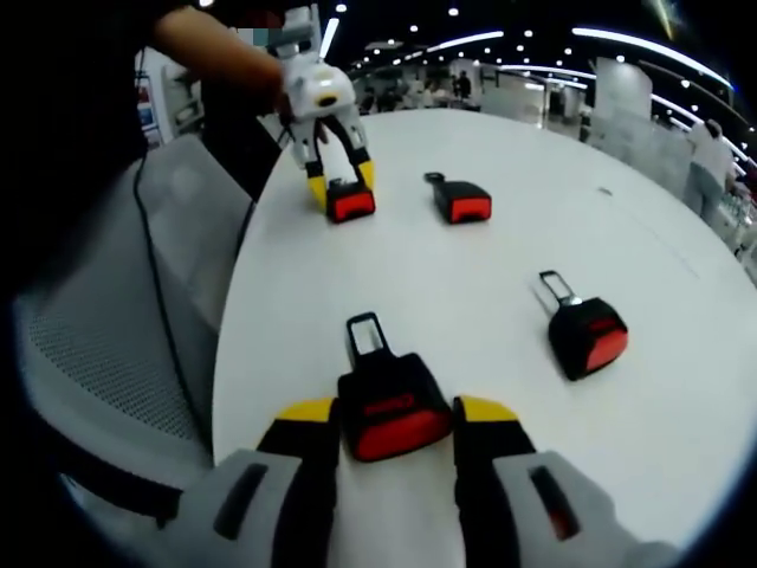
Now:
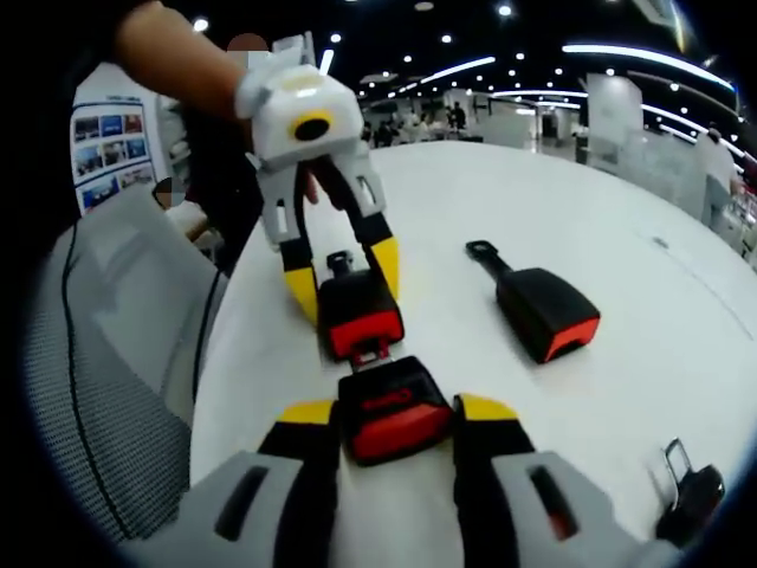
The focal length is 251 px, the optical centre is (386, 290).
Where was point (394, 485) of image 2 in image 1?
[359, 269]
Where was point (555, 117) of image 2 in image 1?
[563, 95]
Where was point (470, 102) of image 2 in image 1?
[476, 73]
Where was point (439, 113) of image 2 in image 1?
[444, 81]
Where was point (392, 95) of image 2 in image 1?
[397, 62]
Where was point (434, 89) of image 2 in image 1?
[440, 58]
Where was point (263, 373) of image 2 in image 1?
[288, 236]
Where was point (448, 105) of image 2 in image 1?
[454, 75]
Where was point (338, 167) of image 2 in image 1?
[340, 121]
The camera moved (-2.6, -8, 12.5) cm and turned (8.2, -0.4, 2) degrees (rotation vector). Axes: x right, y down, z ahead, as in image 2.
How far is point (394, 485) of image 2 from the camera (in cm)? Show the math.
Same point in image 1: (359, 269)
Lens distortion: too large to triangulate
Depth by eye ≈ 9.3 cm
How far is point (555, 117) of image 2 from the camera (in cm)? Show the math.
Same point in image 1: (563, 95)
Lens distortion: too large to triangulate
Depth by eye ≈ 335.6 cm
